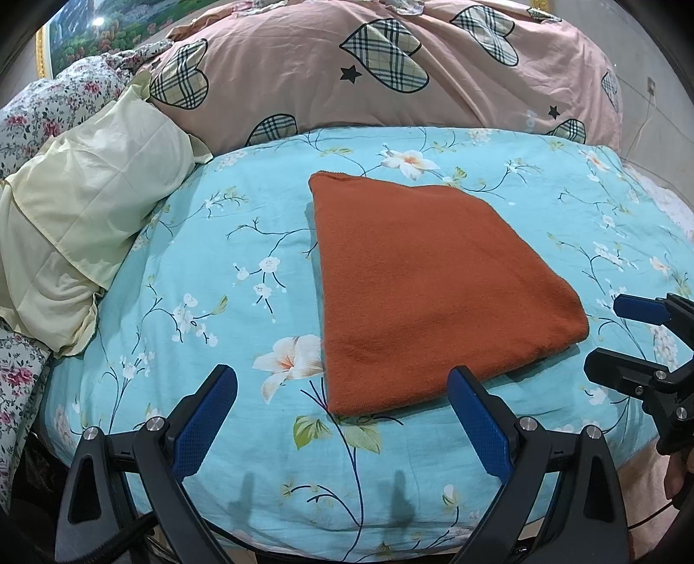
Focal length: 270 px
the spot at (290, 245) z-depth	34.1 cm.
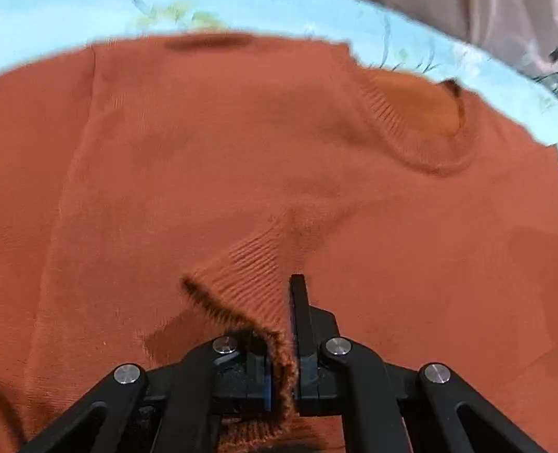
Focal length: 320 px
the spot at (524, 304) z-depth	18.5 cm.
